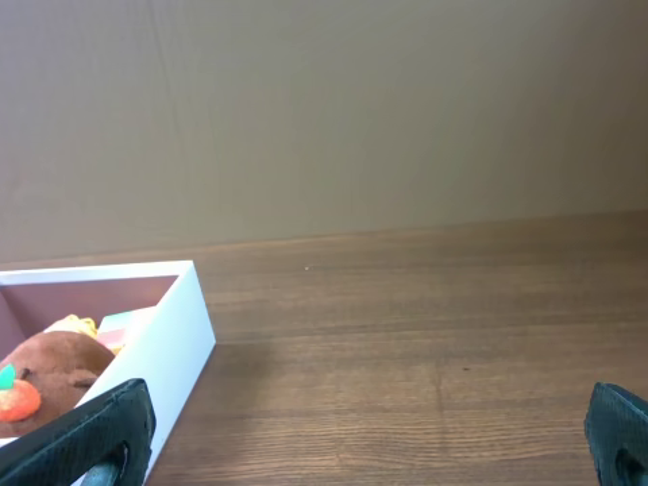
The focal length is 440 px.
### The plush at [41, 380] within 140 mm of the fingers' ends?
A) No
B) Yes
A)

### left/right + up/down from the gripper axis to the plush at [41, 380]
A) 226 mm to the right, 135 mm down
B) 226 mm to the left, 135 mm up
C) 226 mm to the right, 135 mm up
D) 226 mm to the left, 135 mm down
D)

